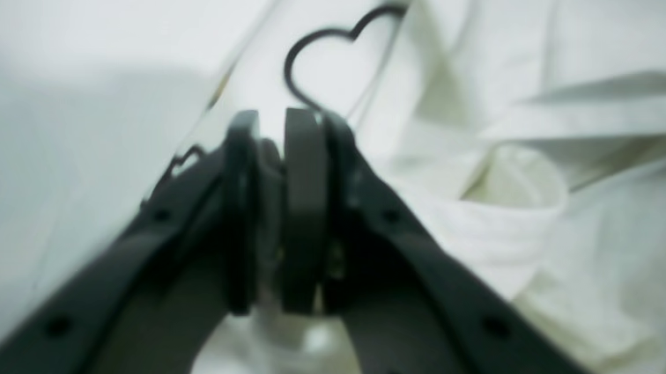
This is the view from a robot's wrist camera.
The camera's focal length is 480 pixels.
straight-line distance the shirt @ (635, 25) to the point at (558, 239) (centimetres):
7.3
point-to-point distance the point at (199, 223)–the point at (517, 78) (centimetres):
10.9
the shirt @ (635, 25) distance to camera (centimetres):
14.5
sensor-to-point at (44, 156) distance (centimetres):
15.4
measured depth of the point at (610, 135) (centimetres):
15.5
proximity winner the point at (517, 78) vs the point at (558, 239):
point at (517, 78)
